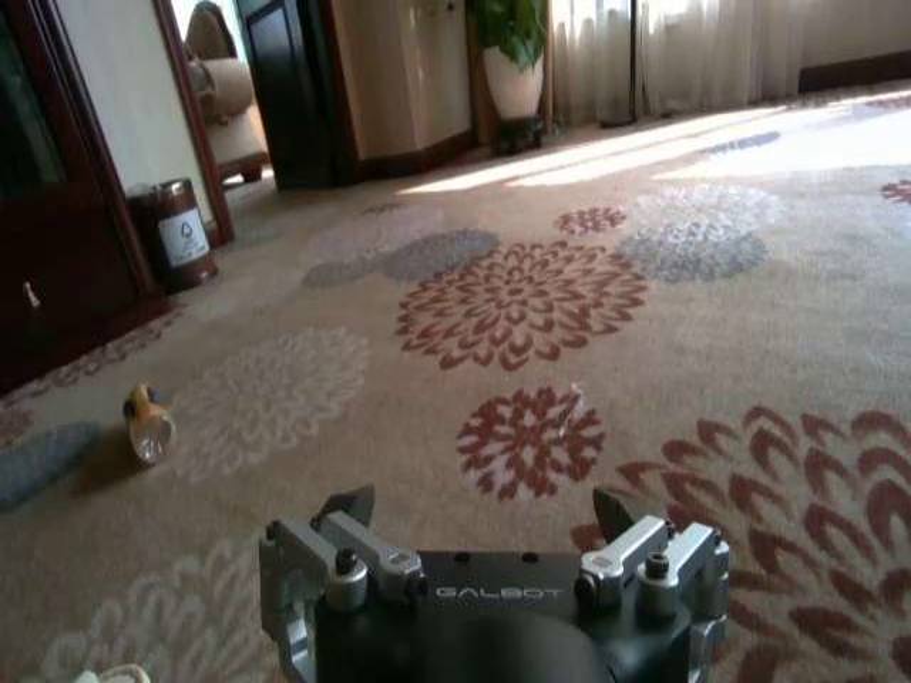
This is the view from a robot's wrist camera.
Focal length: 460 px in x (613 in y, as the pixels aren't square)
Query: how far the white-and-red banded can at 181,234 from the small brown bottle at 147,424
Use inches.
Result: My estimate is 38.5 in.
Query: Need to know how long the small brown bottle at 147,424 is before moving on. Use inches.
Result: It's 6.1 in long.
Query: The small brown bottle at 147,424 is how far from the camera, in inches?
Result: 30.7 in, roughly.
